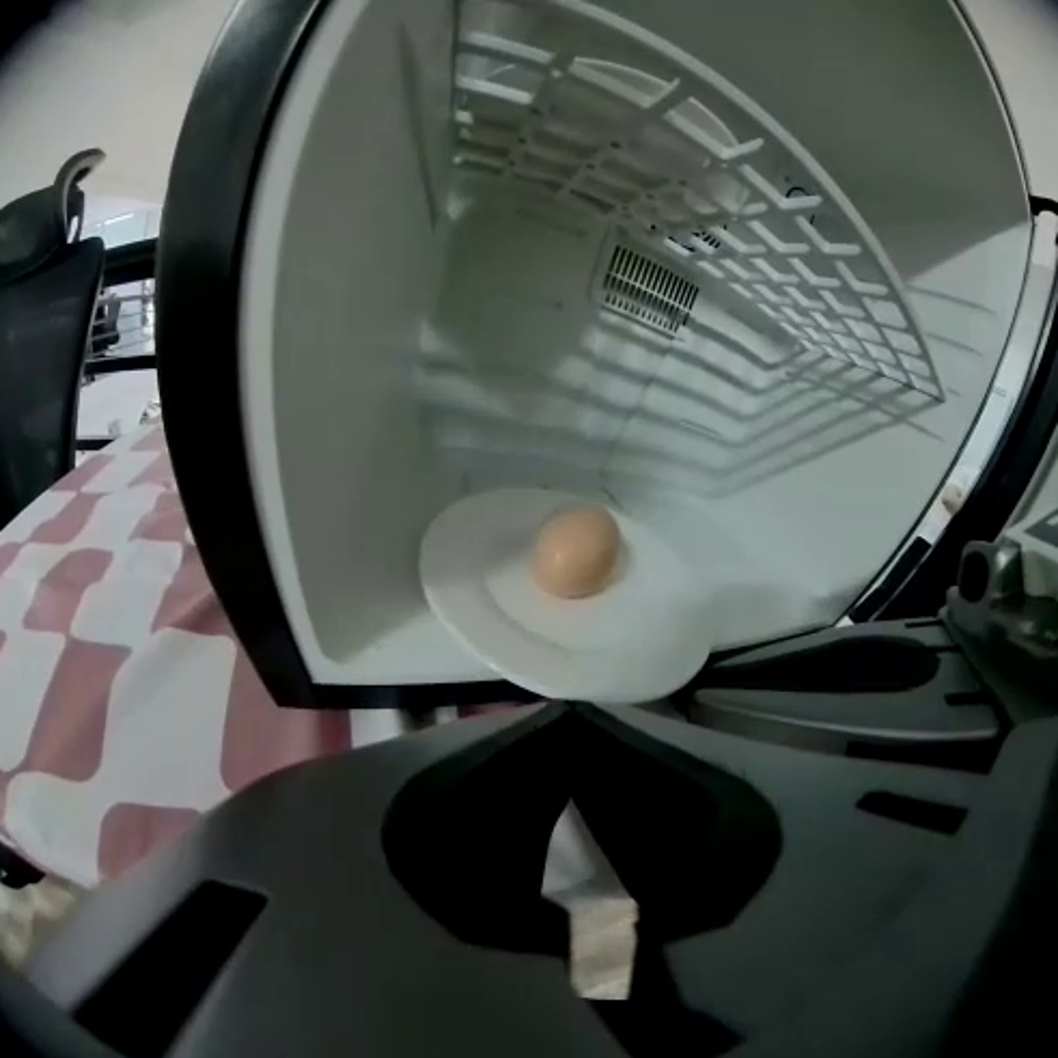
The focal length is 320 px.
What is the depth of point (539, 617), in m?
0.142
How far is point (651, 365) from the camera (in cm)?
26.5
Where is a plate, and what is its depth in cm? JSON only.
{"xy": [602, 638], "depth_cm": 14.3}
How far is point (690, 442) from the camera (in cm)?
32.6
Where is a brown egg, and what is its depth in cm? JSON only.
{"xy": [572, 554], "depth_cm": 14.2}
